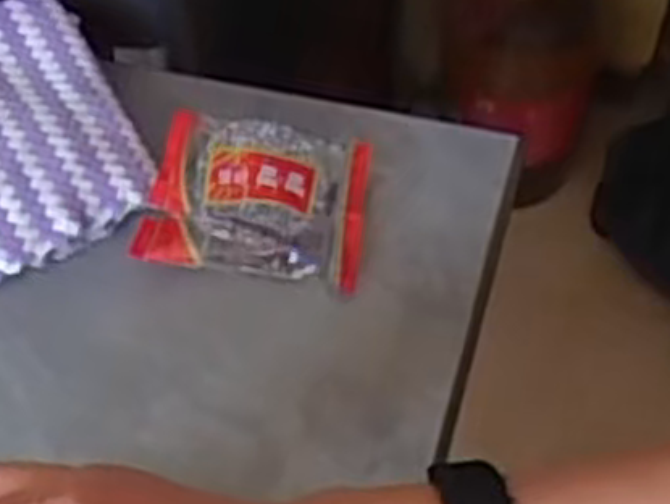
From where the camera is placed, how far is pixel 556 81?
1.295 metres

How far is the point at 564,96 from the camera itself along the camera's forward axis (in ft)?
4.259

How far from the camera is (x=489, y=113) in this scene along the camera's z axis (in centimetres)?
125.7

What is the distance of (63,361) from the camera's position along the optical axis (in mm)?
579

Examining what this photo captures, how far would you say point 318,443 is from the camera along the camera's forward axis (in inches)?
22.03

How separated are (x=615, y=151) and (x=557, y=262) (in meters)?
0.164

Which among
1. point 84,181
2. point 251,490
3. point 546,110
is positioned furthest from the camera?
point 546,110

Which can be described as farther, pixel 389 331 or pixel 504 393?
pixel 504 393

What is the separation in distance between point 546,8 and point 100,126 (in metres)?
0.748

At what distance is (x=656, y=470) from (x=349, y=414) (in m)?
0.174

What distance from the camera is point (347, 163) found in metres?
0.639

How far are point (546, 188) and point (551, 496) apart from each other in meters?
1.008

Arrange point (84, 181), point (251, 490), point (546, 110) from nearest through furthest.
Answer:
point (251, 490) → point (84, 181) → point (546, 110)

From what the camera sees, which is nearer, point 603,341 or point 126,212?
point 126,212

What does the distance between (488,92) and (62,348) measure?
0.789 metres

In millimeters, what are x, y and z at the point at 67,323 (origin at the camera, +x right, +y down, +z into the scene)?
(-129, 35, 589)

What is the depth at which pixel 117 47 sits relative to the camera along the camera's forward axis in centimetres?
72.2

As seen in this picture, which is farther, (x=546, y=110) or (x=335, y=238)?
(x=546, y=110)

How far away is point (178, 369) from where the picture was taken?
58.0 centimetres

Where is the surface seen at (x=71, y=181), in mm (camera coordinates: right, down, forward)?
(-131, -35, 612)

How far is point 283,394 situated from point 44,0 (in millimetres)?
257

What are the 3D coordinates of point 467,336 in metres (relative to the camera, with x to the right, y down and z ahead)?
(0.063, 0.040, 0.596)

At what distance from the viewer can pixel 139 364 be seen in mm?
579
